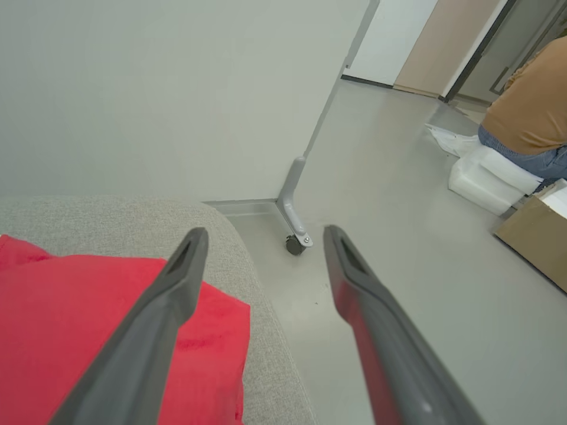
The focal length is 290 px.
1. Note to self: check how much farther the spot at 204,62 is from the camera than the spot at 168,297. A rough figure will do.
518 mm
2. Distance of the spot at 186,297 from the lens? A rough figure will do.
79 mm
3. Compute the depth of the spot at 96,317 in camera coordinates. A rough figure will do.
194 mm
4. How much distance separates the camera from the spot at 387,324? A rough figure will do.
71 mm
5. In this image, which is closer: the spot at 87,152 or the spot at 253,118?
The spot at 87,152
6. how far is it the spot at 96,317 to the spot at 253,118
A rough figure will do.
642 mm
